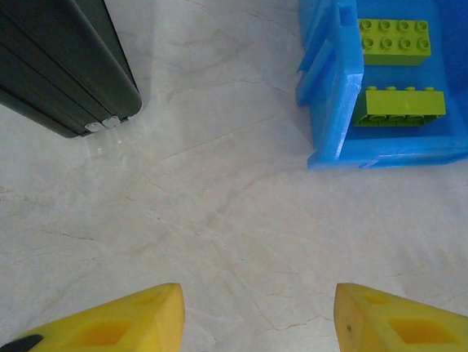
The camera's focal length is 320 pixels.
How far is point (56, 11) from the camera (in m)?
0.127
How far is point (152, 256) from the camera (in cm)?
24.5
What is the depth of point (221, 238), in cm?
25.2
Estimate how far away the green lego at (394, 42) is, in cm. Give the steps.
Physical size ≈ 3.5 cm
Edges: (394, 64), (395, 20)
Size in the image = √((395 − 394)² + (64 − 20)²) = 44 px
Depth = focal length × physical size ÷ size in the image = 320 × 3.5 ÷ 44 = 25.5 cm
